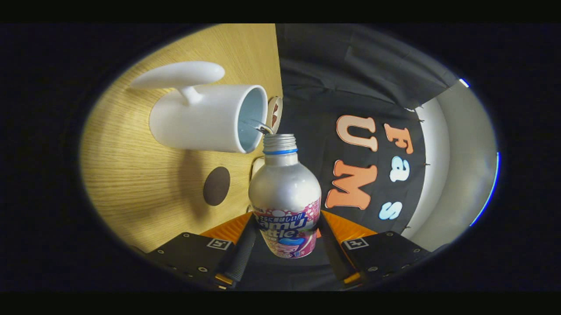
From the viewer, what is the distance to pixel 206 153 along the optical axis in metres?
0.222

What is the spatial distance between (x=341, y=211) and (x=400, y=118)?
888 millimetres

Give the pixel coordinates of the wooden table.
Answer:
[131, 175]

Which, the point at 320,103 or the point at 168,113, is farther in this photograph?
the point at 320,103

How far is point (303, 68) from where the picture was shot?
0.675 m

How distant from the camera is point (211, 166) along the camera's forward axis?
245mm

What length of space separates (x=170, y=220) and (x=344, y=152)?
848 mm

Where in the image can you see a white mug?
(206, 118)

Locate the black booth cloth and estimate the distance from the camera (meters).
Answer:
(350, 87), 0.740 meters

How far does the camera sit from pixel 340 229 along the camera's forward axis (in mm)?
100

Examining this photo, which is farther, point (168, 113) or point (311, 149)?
point (311, 149)

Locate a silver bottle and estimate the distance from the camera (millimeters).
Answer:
(284,183), 105 millimeters

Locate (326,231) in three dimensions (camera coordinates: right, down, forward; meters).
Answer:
(0.036, 0.068, 0.108)

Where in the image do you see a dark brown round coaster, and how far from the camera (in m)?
[216,186], 0.279 m

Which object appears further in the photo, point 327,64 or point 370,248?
point 327,64

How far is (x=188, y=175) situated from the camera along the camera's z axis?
18.3 cm

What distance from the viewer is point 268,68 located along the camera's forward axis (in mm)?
372

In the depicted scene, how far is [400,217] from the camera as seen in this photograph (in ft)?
2.374

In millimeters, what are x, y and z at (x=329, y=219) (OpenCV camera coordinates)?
(42, 61, 120)

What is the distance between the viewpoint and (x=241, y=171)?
40.6cm

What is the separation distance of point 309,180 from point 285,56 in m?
0.881

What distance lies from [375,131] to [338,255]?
944 mm
